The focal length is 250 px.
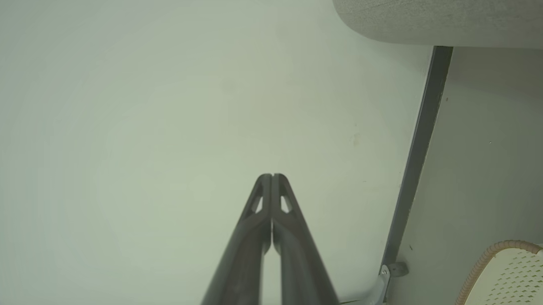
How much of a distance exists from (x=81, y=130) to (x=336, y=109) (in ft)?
1.856

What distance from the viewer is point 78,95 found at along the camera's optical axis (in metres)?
0.513

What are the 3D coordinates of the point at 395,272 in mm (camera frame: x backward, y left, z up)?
(-771, -413, -398)

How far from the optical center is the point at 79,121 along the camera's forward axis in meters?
0.533

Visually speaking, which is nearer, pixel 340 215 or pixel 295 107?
pixel 295 107

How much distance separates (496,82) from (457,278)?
1.537 ft

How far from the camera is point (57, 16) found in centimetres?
45.5

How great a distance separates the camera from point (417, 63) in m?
0.569

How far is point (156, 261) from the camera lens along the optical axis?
2.353ft

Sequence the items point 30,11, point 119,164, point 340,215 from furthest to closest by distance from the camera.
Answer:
1. point 340,215
2. point 119,164
3. point 30,11

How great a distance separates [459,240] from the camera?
0.561 meters

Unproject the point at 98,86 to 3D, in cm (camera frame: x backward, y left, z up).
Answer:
(-51.3, 34.7, 13.2)

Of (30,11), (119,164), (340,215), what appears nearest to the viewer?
(30,11)

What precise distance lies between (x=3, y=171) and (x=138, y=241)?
0.336 meters

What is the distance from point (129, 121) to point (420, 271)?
89.0cm

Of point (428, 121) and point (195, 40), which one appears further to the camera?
point (428, 121)

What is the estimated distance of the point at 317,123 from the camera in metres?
0.599

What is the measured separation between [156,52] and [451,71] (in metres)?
0.652

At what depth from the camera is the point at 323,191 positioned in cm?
68.5

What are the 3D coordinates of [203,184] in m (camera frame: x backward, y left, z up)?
(-0.633, 0.175, -0.081)

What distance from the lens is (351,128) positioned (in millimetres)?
615

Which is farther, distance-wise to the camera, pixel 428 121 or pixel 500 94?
pixel 428 121

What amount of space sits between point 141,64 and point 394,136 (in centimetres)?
60.7
